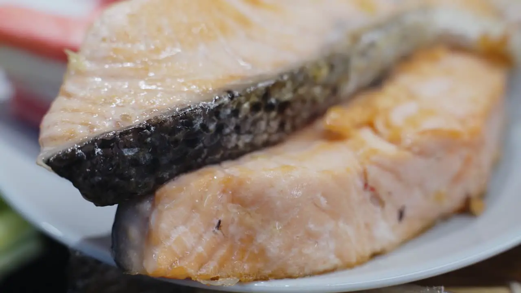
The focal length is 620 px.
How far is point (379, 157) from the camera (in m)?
0.163
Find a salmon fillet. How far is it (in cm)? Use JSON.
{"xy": [331, 181], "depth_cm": 15.3}
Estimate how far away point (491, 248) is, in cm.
15.9
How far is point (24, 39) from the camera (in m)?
0.206
